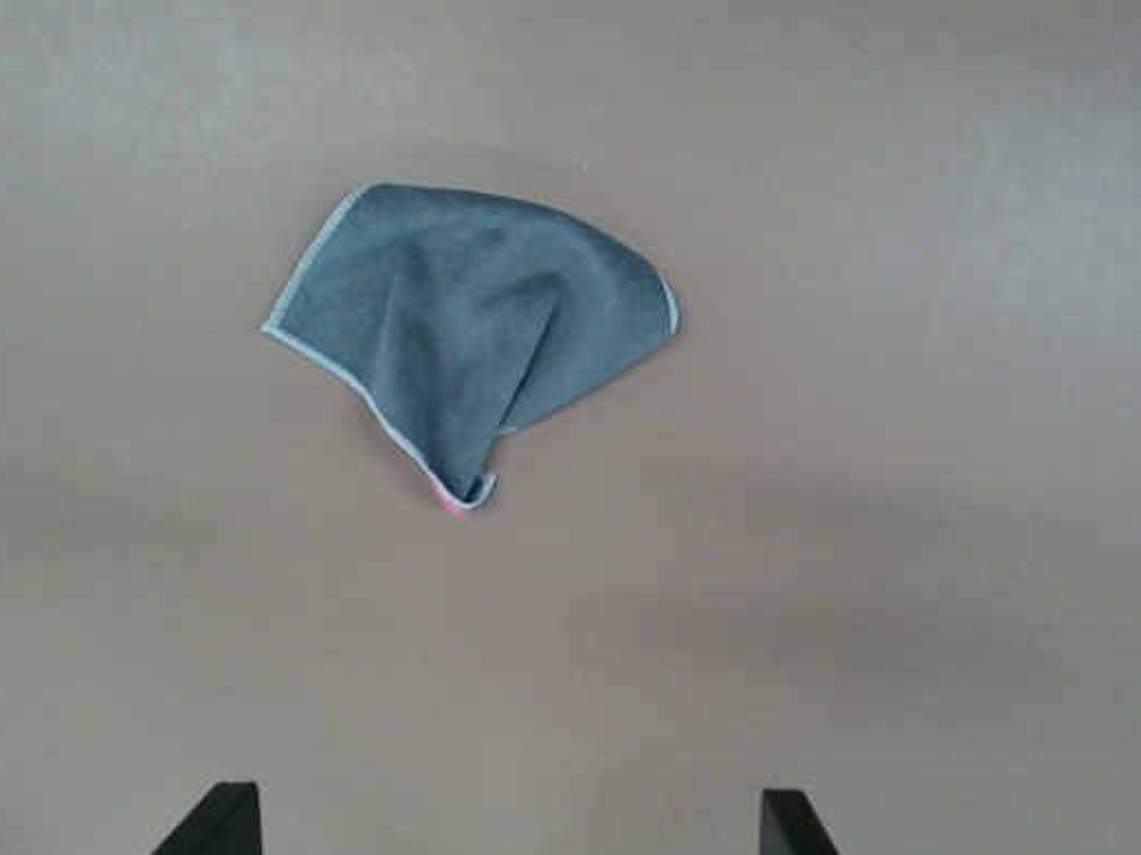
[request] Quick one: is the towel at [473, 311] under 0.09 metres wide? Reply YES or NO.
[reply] NO
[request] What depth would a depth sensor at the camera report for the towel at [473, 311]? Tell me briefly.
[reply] I'd say 0.536 metres.
